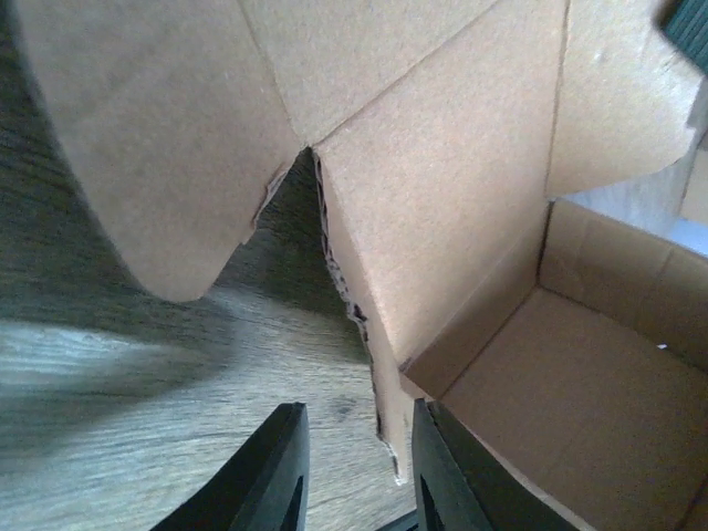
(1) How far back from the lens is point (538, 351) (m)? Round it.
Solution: about 0.21 metres
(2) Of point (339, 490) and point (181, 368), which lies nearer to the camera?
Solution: point (181, 368)
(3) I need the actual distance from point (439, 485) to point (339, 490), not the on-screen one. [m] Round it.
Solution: about 0.12 metres
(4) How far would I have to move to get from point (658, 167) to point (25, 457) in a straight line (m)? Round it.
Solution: about 0.20 metres
